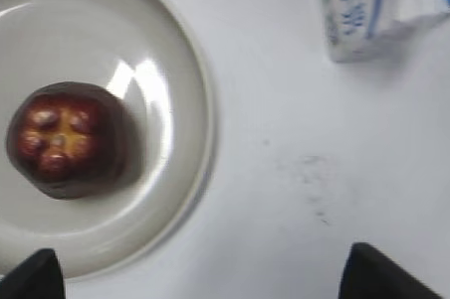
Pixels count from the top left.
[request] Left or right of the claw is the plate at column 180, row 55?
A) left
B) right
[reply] A)
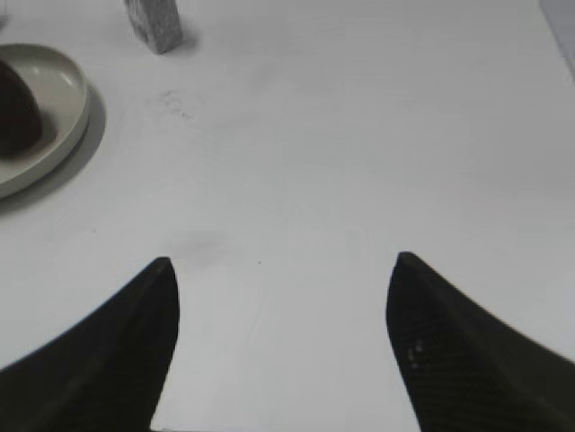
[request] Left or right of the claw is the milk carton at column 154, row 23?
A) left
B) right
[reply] A)
